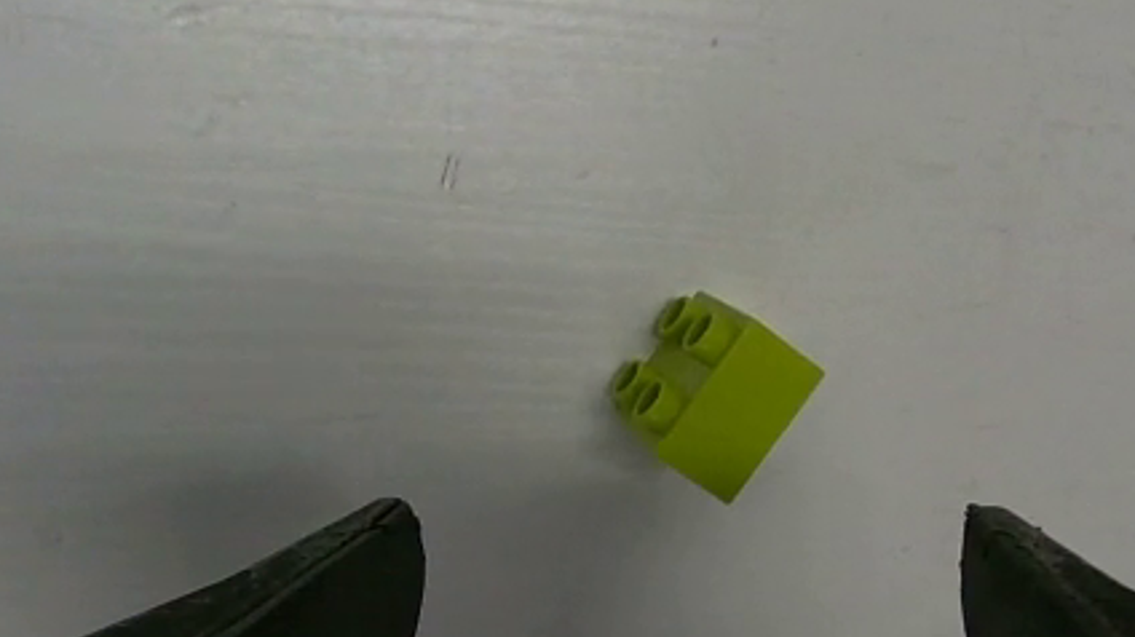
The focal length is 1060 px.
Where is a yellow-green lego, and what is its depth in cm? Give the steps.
Pixel: (724, 386)
Opposite edges: (660, 455), (759, 322)
Span in pixels = √((759 - 660)² + (455 - 322)²) = 166 px
True span ≈ 3.1 cm
Depth = focal length · true span / span in pixels = 1060 · 3.1 / 166 = 19.8 cm
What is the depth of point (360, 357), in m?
0.201
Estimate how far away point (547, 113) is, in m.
0.200
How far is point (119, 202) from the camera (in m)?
0.180
